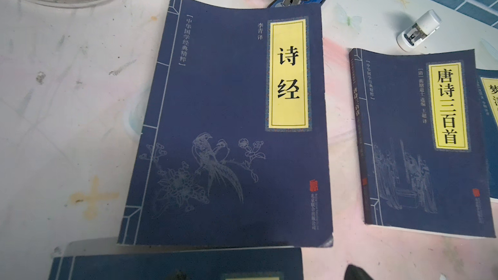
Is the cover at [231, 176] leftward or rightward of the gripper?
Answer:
Left.
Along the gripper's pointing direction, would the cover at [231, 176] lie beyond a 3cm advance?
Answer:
Yes.
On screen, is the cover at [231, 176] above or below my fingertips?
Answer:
Above.
